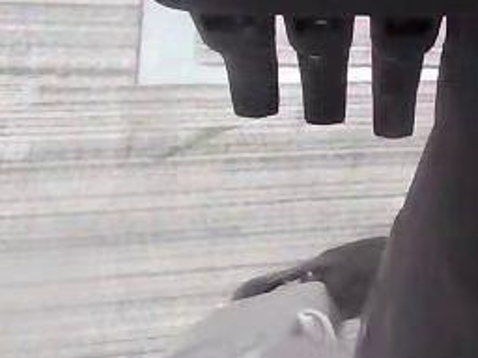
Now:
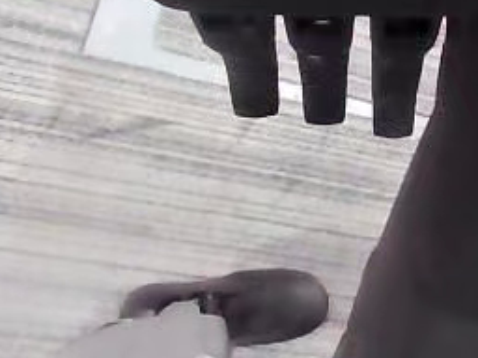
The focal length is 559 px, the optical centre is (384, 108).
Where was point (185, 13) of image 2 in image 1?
on the gripper
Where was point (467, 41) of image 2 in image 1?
on the gripper
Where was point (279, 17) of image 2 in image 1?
on the gripper
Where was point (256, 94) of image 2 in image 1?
on the gripper
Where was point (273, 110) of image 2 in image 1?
on the gripper
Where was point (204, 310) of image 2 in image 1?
on the gripper
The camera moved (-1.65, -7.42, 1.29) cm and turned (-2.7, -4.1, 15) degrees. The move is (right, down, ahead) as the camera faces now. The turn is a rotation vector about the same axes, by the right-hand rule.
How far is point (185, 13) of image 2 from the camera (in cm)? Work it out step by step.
In image 1: it moves with the camera, so can't triangulate
Depth by eye ≈ 5.3 cm
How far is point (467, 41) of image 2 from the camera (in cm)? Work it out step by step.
In image 1: it moves with the camera, so can't triangulate
Depth by eye ≈ 13.8 cm
